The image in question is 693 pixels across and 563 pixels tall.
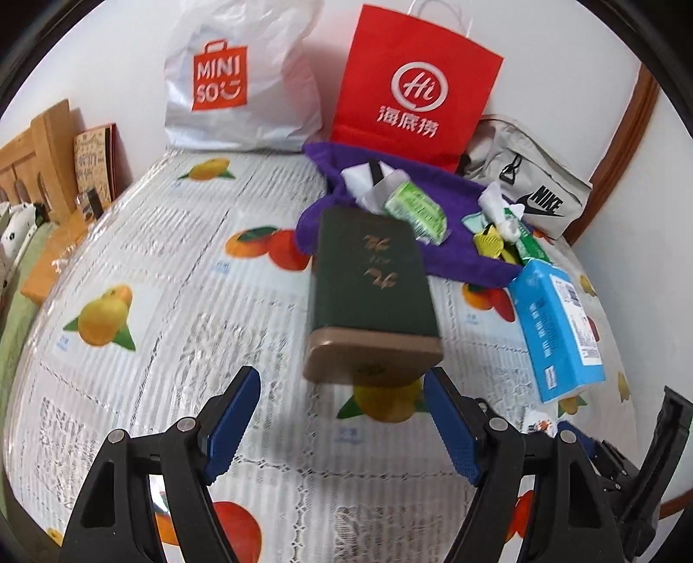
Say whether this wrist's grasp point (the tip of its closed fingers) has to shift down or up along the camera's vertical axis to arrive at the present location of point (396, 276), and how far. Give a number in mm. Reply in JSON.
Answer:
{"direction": "up", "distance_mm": 51}

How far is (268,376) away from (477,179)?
488mm

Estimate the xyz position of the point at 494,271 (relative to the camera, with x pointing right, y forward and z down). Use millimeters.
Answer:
(172, 264, -34)

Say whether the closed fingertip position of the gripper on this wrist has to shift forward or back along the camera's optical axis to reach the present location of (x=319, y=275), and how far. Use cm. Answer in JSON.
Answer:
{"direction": "forward", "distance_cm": 3.0}

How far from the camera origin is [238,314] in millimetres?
197

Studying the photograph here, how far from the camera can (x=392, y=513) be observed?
134 mm

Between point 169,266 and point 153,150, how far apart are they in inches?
20.06

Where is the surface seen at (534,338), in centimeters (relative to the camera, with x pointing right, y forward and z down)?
(21.4, 23.8, 4.2)

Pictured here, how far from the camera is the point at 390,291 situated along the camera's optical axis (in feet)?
0.53

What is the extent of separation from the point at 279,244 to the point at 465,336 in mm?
201

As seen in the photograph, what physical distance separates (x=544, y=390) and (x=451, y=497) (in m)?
0.15

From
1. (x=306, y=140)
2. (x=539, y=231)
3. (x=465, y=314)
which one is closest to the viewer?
(x=465, y=314)

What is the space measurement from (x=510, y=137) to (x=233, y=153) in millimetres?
477

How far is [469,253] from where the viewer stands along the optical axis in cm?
25.2

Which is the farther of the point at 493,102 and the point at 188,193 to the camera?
the point at 493,102

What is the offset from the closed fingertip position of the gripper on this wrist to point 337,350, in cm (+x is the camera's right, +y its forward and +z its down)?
(-0.2, 0.8, -0.9)

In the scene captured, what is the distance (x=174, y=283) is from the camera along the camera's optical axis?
0.645ft

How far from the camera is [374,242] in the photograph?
183 mm

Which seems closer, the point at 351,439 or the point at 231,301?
the point at 351,439

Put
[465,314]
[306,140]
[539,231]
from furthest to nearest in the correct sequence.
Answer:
[539,231] > [306,140] > [465,314]

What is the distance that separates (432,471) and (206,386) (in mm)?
171

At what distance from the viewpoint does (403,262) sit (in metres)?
0.18

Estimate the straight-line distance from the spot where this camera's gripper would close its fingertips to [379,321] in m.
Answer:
0.04

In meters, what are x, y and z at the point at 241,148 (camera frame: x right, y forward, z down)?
(-0.151, 0.329, -0.227)

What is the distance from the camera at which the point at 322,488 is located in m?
0.14

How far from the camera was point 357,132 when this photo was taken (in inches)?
14.54
